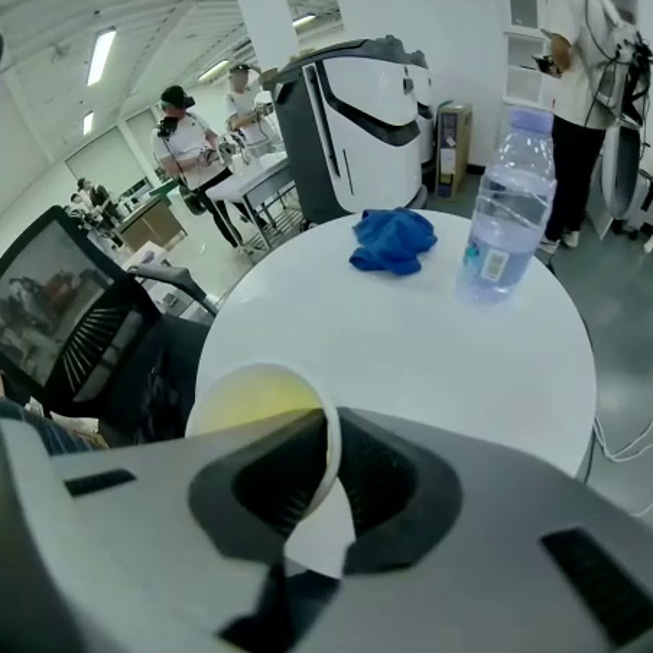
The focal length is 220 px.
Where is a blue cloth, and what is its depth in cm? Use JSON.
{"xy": [390, 240], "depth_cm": 26.2}
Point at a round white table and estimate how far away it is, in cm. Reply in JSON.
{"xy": [438, 354], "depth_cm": 19.8}
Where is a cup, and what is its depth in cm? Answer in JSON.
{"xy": [253, 409], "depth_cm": 11.9}
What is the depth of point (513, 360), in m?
0.171
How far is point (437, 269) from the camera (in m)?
0.263
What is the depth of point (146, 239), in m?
2.294
